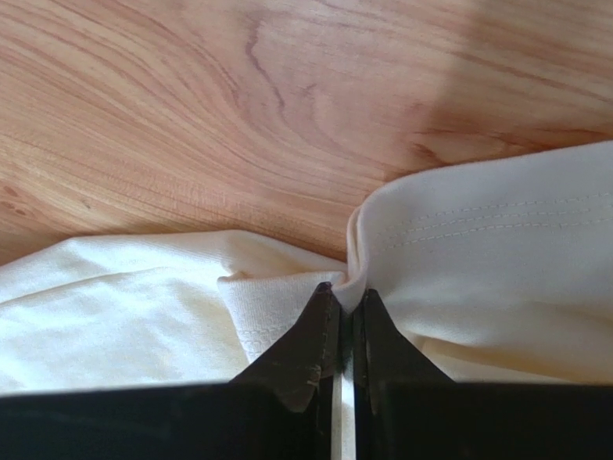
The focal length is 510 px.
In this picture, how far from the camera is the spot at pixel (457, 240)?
12.8 centimeters
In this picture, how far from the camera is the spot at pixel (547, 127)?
10.5 centimeters
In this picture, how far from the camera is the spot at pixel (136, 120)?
14.8 centimeters
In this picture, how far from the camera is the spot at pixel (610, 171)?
10.5 centimeters
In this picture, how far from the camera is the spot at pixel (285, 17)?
10.9 centimeters
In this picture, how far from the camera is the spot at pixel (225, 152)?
14.5 centimeters
